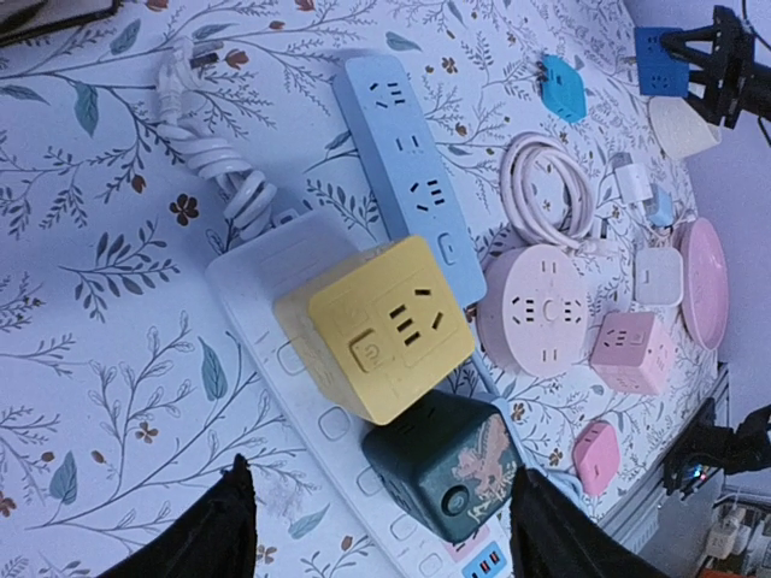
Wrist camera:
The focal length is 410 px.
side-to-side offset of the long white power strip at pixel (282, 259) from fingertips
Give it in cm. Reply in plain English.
For the fingers to line up with the long white power strip at pixel (282, 259), the hand should shift 5.0cm to the left.
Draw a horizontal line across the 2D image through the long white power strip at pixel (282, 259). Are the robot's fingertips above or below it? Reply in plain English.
In the 2D image, the robot's fingertips are below the long white power strip at pixel (282, 259).
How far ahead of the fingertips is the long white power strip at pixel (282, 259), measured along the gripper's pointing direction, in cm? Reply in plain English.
The remaining forward travel before the fingers are even with the long white power strip at pixel (282, 259) is 12.3cm.
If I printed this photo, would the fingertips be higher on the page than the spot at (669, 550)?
Yes.
